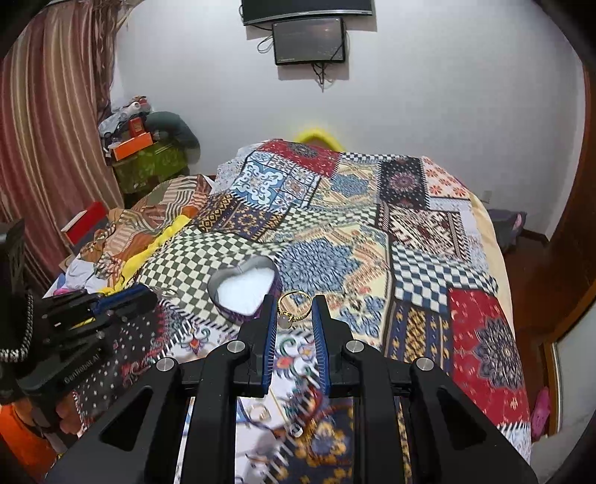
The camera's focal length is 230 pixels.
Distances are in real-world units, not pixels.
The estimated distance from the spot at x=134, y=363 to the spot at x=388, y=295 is 14 inches.
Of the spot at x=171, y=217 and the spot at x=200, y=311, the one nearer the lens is the spot at x=200, y=311.
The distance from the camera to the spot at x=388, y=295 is 10 inches.
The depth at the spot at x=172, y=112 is 55 inches.
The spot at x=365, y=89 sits 40 inches from the camera.
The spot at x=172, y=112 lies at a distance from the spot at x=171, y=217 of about 44 inches.
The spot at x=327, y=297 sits 11 inches from the camera.
